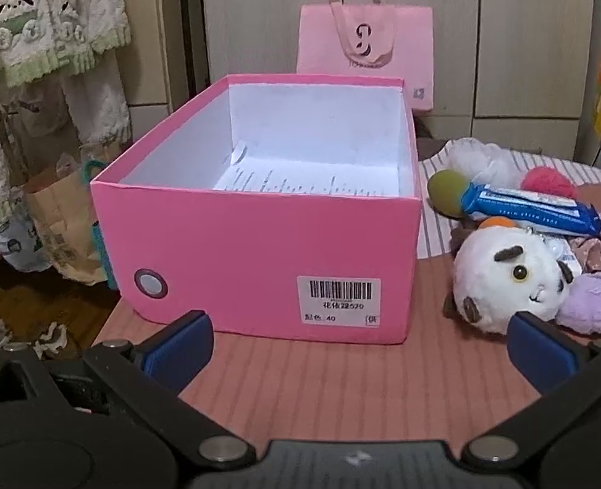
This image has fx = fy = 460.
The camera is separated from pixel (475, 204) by 371 millimetres.
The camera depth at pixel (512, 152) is 558 millimetres.
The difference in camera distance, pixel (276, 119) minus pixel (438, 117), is -648 millimetres.
